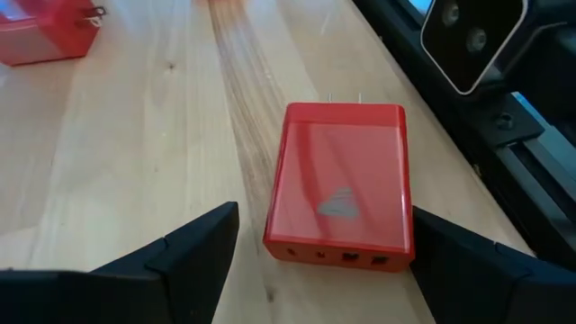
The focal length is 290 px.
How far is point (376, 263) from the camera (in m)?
0.092
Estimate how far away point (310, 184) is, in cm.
9.5
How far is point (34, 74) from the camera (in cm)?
19.2
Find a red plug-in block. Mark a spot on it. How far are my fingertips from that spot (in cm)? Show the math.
Where the fingertips would meet: at (317, 215), depth ≈ 11.0 cm
Red plug-in block: at (340, 184), depth ≈ 9.4 cm
Ahead = object depth - fingertip depth = 9.4 - 11.0 = -1.6 cm
Right of the fingertips ≈ 0.6 cm
Down from the fingertips ≈ -1.3 cm
Straight-line distance = √(ahead² + right² + down²) = √((-1.6)² + 0.6² + (-1.3)²) = 2.1 cm
